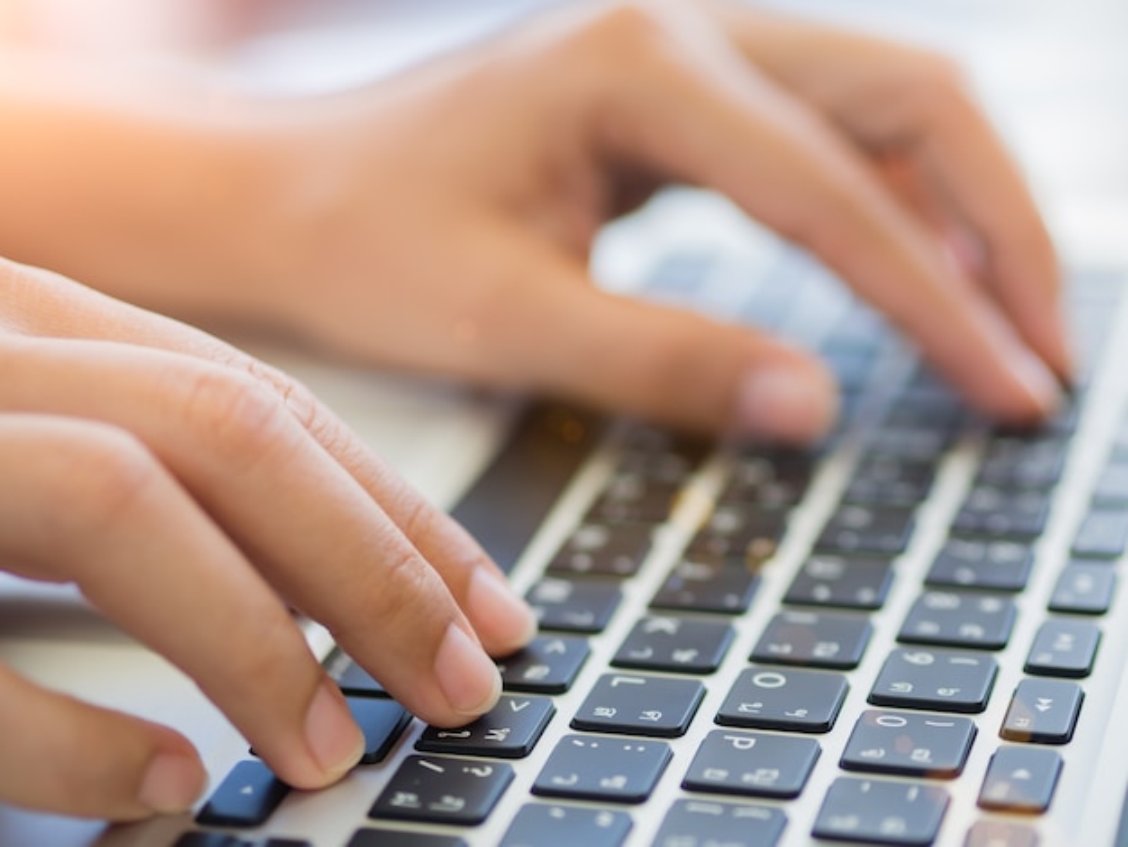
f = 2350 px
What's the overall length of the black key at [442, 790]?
1.5 cm
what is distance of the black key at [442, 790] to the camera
25.8 cm
